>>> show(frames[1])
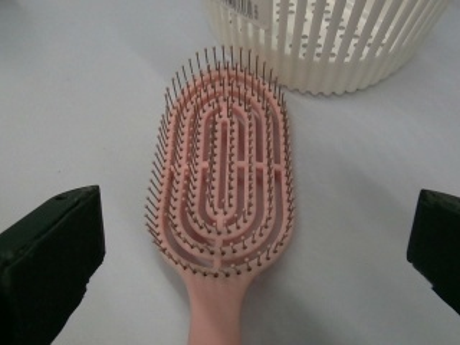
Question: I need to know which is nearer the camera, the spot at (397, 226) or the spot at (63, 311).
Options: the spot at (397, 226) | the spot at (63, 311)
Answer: the spot at (63, 311)

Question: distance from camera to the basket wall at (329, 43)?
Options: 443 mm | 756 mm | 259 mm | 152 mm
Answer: 152 mm

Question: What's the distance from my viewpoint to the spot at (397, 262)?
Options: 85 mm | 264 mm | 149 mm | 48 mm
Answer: 149 mm

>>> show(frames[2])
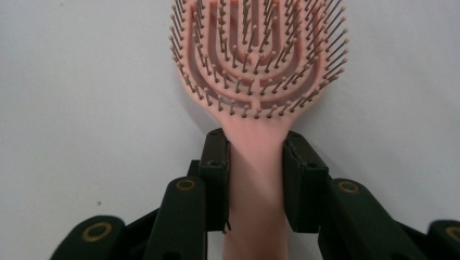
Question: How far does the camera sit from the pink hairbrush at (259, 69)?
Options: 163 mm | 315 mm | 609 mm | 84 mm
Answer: 84 mm

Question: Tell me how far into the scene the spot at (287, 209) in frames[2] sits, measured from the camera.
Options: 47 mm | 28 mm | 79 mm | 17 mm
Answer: 79 mm

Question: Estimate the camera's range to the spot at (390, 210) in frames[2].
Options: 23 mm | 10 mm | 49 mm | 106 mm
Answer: 106 mm

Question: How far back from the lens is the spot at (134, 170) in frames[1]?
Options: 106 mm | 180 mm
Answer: 180 mm

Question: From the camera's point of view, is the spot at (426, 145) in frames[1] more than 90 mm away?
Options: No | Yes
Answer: Yes

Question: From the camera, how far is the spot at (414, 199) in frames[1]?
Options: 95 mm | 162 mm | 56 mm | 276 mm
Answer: 162 mm

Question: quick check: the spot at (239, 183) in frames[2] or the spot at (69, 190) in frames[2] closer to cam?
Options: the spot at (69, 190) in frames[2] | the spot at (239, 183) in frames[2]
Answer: the spot at (239, 183) in frames[2]

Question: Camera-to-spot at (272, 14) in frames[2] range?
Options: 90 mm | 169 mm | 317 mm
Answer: 90 mm

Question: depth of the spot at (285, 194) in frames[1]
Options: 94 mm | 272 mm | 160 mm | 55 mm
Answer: 160 mm

